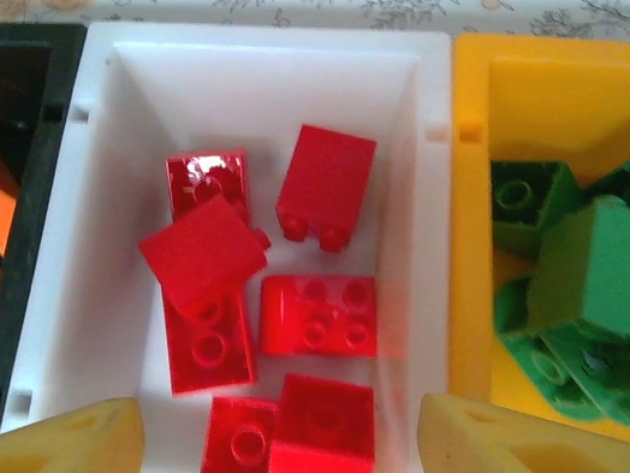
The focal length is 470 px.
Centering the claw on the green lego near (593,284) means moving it 91mm to the right and 3mm up.
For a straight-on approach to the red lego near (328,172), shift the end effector 21mm to the right and 17mm up.
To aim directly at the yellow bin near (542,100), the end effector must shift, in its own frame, up.
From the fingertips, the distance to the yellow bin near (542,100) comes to 135mm.
